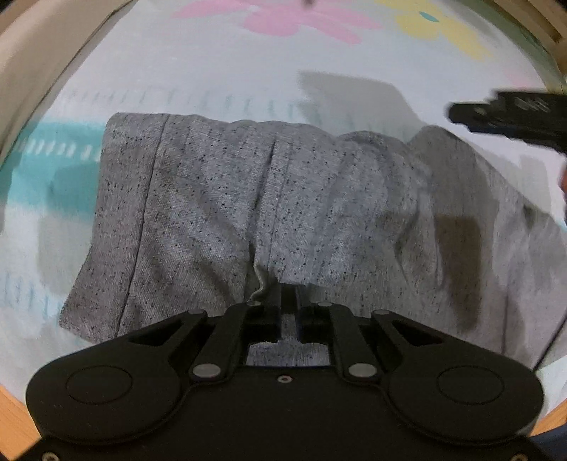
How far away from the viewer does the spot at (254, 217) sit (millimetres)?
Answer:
164 mm
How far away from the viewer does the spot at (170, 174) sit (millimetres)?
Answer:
159 mm
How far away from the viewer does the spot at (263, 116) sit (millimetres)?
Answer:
209 mm
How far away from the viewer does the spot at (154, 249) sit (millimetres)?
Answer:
153 mm
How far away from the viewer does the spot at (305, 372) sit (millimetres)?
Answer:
61 mm
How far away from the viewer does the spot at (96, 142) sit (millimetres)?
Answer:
180 mm
